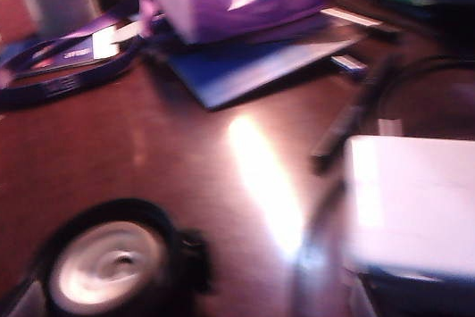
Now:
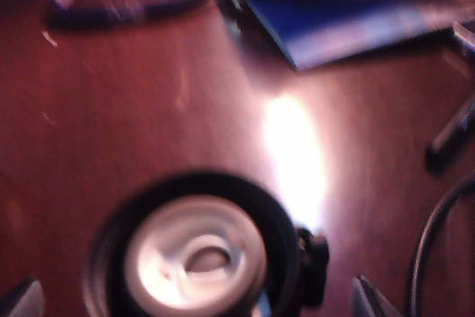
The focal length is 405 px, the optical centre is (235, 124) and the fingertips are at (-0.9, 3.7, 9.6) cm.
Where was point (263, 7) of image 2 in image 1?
[178, 61]
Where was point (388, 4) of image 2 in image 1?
[280, 43]
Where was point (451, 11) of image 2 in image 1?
[333, 41]
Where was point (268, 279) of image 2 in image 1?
[163, 273]
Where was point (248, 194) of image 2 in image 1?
[147, 213]
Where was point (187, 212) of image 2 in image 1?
[100, 236]
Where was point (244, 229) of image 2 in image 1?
[143, 240]
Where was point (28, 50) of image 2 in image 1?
out of view
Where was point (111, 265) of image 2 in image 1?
[41, 287]
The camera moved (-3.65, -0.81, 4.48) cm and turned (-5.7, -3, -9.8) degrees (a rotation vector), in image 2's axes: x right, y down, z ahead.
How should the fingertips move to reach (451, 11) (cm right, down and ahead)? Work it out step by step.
Same point in image 1: (333, 41)
Lens distortion: small
With the camera's turn undone = (333, 41) rotated by (5.7, 3, 9.8) degrees = (375, 17)
Disparity in x = 375 - 451 = -76 px
Pixels from centre = 375 - 235 = 140 px
Depth = (focal length * move right - pixels from centre * move ahead) / disparity = (405 * (-3.65) - 140 * 4.48) / (-76) = (-1478.25 - 627.2) / (-76) = -2105.45 / (-76) = 27.7 cm
Right of the camera = (x - centre x) * depth / focal length = (451 - 235) * 27.7 / 405 = 14.8 cm
Down from the camera = (y - centre y) * depth / focal length = (11 - 124) * 27.7 / 405 = -7.7 cm
From the fingertips = (right, down, depth) - fingertips = (14.8, -7.7, 27.7) - (-0.9, 3.7, 9.6) = (15.7, -11.4, 18.1) cm
If I closed now, would that point be between the fingertips? no
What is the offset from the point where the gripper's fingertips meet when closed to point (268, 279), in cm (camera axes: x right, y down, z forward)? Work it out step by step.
Same point in image 1: (163, 273)
Lens distortion: small
With the camera's turn undone = (163, 273) rotated by (5.7, 3, 9.8) degrees = (166, 216)
Disparity in x = 166 - 268 = -102 px
Pixels from centre = 166 - 235 = -69 px
Depth = (focal length * move right - pixels from centre * move ahead) / disparity = (405 * (-3.65) - (-69) * 4.48) / (-102) = (-1478.25 - (-309.12)) / (-102) = -1169.13 / (-102) = 11.5 cm
Right of the camera = (x - centre x) * depth / focal length = (268 - 235) * 11.5 / 405 = 0.9 cm
Down from the camera = (y - centre y) * depth / focal length = (279 - 124) * 11.5 / 405 = 4.4 cm
From the fingertips = (right, down, depth) - fingertips = (0.9, 4.4, 11.5) - (-0.9, 3.7, 9.6) = (1.8, 0.7, 1.9) cm
If I closed now, would that point be between the fingertips? maybe
